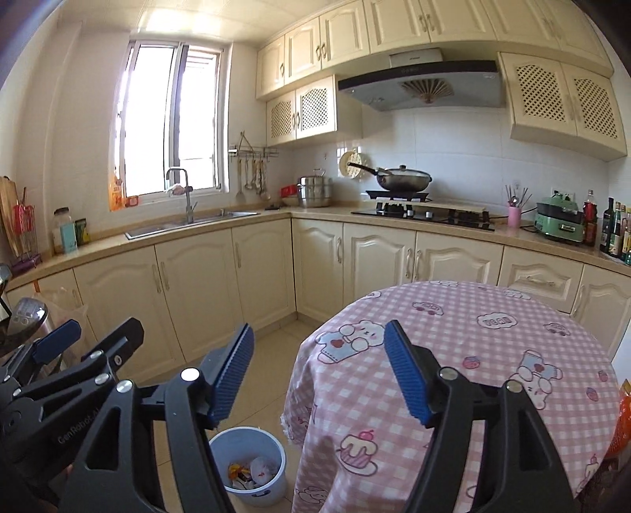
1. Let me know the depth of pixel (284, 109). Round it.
About 165 cm
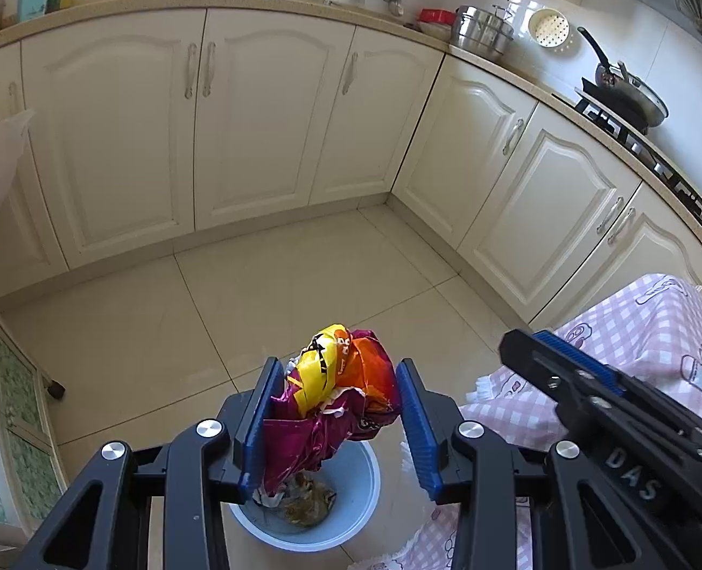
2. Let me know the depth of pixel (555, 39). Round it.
About 97 cm
